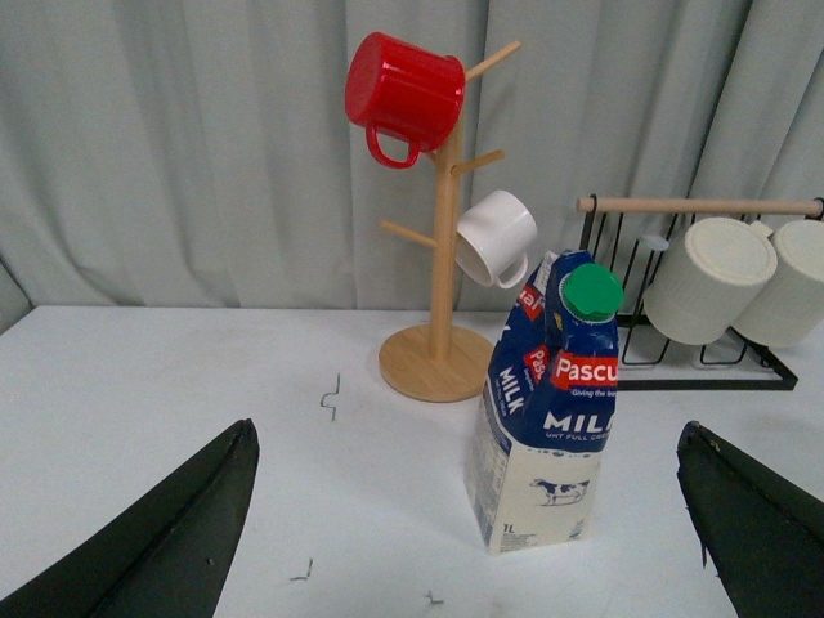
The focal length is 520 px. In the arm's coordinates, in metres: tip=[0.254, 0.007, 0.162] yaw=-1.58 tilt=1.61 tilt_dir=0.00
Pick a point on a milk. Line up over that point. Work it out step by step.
Milk: at (546, 415)
Where the gripper would land: below the picture
Offset right in the picture ≈ 0.070 m
Offset up in the picture ≈ 0.148 m
Picture right, in the arm's axes = (cos(yaw), sin(yaw)) = (cos(-1.58), sin(-1.58)) = (-0.009, -1.000)
Picture up, in the arm's axes = (-sin(yaw), cos(yaw)) = (1.000, -0.009)
Move = offset right × picture right + offset up × picture up = 0.070 × (-0.009, -1.000) + 0.148 × (1.000, -0.009) = (0.147, -0.071) m
New position = tip + move = (0.254, 0.007) + (0.147, -0.071) = (0.401, -0.064) m
Distance to move = √(0.147² + (-0.071)²) = 0.163 m
Lined up before moving (within 0.02 m)? 0.163 ≥ 0.02, so no
